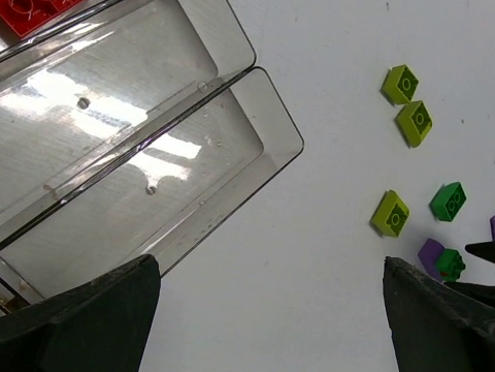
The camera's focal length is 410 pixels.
Q: To come at the small green four-stud square brick at pixel (451, 267) from its side facing the gripper, should you approach it from its left or right, in the camera's view?
a. right
b. left
A: b
Q: If the image gets a direction arrow showing which way the gripper must move to reach the small green lego at pixel (391, 215), does it point left or right?
a. right
b. left
A: a
